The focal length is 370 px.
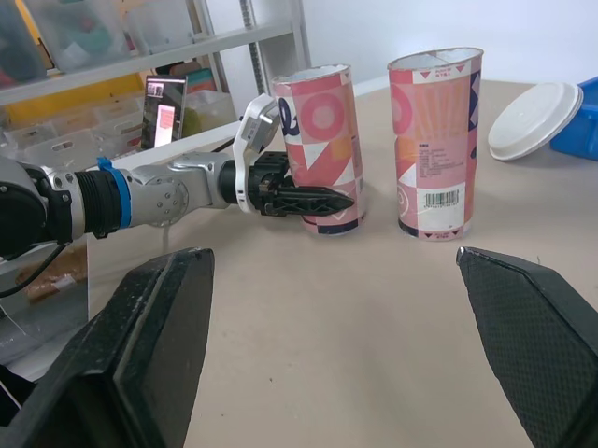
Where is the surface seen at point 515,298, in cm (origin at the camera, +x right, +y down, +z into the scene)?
(4.5, 1.6, 7.7)

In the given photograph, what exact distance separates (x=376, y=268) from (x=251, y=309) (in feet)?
0.35

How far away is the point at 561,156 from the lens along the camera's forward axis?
0.41 m

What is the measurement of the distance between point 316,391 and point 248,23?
1334mm

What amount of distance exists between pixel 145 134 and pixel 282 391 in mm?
1029

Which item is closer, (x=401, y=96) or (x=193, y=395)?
(x=193, y=395)

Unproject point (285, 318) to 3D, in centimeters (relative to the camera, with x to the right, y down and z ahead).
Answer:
(-1.2, 6.9, 26.8)

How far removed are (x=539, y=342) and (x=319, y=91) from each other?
247 millimetres

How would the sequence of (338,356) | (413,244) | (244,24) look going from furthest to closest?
(244,24)
(413,244)
(338,356)

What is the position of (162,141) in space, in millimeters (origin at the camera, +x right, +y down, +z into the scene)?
(-384, -229, 1003)

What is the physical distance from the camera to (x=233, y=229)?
0.40 metres

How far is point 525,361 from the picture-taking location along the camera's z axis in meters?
0.07

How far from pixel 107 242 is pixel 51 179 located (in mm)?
128

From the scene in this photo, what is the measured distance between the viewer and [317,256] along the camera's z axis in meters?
0.33

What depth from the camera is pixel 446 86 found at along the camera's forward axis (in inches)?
9.87

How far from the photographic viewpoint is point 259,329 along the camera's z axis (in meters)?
0.26

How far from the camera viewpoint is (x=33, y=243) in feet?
0.92

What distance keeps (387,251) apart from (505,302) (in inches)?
9.43

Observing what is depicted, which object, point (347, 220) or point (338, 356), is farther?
point (347, 220)

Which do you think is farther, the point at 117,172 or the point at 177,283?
the point at 117,172

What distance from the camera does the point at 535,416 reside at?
0.07m

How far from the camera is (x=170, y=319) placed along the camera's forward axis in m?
0.07

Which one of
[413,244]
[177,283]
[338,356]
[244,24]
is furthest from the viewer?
[244,24]
